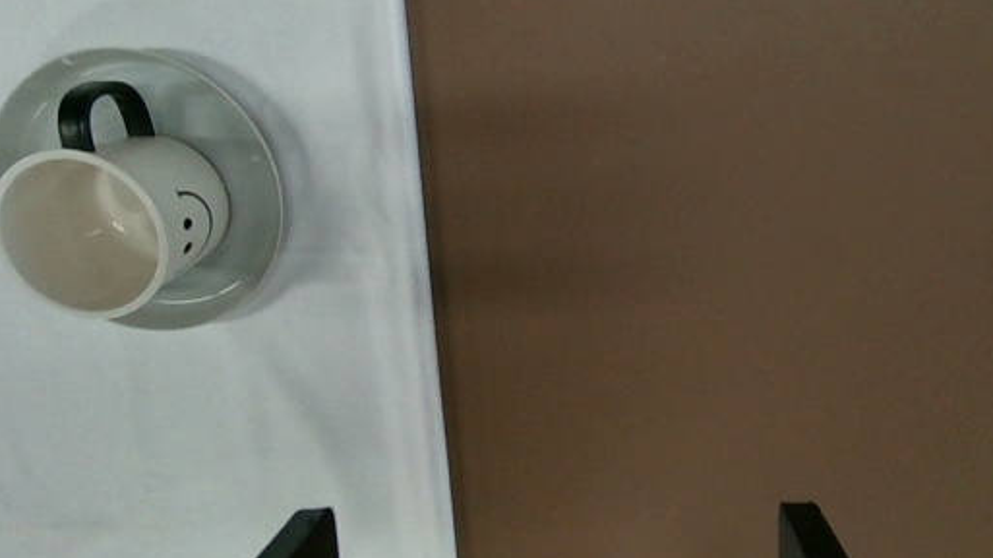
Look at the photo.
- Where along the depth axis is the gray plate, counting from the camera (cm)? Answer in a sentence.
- The estimated depth of the gray plate from the camera is 47.1 cm.
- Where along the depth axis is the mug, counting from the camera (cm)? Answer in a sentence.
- The estimated depth of the mug from the camera is 48.4 cm.
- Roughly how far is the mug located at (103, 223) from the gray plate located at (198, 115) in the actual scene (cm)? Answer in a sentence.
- Measured in 3D, the distance from the mug located at (103, 223) to the gray plate located at (198, 115) is 9.8 cm.
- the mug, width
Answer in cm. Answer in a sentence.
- The estimated width of the mug is 11.3 cm.
